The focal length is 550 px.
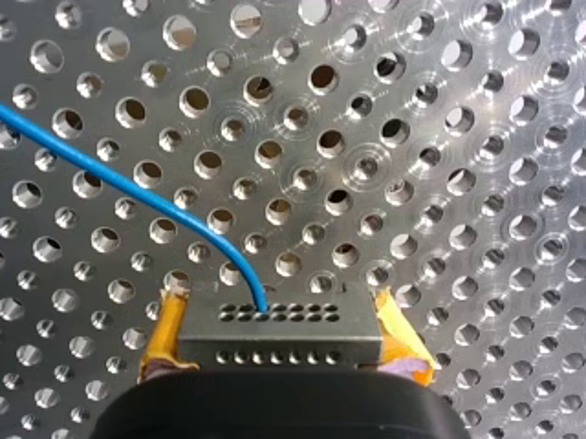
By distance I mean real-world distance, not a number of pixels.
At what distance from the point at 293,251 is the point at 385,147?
4.7 cm

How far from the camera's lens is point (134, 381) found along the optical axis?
0.679 ft

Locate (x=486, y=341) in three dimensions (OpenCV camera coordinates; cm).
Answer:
(7.2, 4.6, 20.9)

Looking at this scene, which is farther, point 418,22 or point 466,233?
point 466,233

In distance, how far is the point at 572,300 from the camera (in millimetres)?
205

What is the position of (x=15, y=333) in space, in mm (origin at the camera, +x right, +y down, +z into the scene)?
(-101, 42, 196)

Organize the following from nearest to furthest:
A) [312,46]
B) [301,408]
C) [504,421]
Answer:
1. [301,408]
2. [312,46]
3. [504,421]

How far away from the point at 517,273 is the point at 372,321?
0.107m

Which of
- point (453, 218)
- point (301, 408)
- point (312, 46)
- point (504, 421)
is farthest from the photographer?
point (504, 421)

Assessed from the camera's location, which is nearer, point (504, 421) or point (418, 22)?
point (418, 22)

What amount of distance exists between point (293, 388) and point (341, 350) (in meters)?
0.030

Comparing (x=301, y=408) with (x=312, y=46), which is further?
(x=312, y=46)

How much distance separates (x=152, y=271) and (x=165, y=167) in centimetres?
3.9

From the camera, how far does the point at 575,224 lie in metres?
0.194

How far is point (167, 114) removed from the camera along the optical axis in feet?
0.562

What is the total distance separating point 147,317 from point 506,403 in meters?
0.144

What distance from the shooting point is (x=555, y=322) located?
208mm

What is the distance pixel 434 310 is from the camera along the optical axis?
207 millimetres

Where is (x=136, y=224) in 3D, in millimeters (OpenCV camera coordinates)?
(-53, 2, 184)

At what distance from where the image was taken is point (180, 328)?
0.111m

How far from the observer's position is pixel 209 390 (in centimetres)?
8.1

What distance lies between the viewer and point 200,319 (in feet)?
0.377

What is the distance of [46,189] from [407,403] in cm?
14.2
